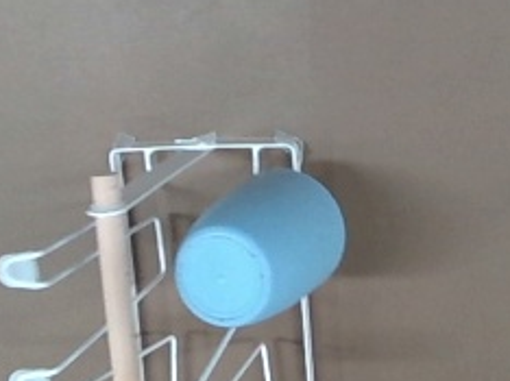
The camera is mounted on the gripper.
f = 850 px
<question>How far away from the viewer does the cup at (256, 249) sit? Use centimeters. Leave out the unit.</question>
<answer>41.7</answer>
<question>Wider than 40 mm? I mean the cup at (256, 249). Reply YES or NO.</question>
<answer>YES.</answer>
